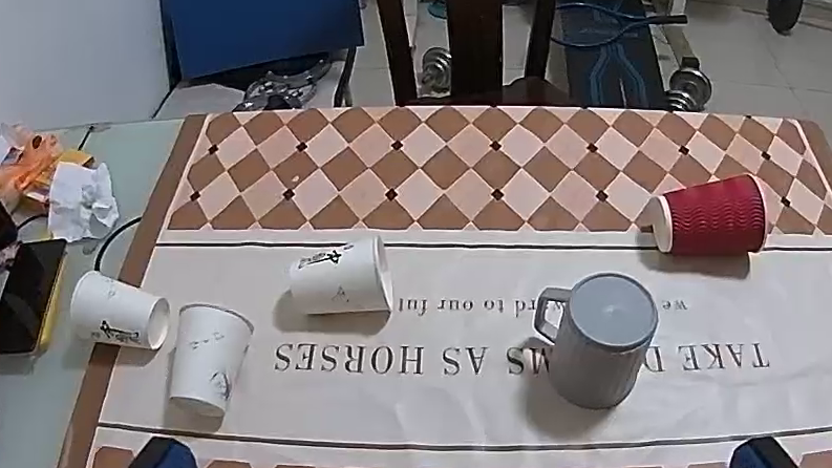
[request] Find which of the white paper cup near x=212, y=339 and the red cup near x=719, y=216 lies farther from the camera.
[reply] The red cup is the farther one.
[request] For a two-finger grasp, how wide is the grey cup near x=609, y=316? In centimetres, please.
[reply] Around 8.7 centimetres, I'd say.
[request] What distance separates the red cup near x=719, y=216 from the white paper cup near x=212, y=339? In centimetres, please.
[reply] The distance is about 48.1 centimetres.
[request] width of the red cup near x=719, y=216? In centimetres, please.
[reply] I'd put it at 6.9 centimetres.
[request] In this picture, how far from the camera is the grey cup near x=609, y=316? In centimetres, please.
[reply] Close to 48.5 centimetres.
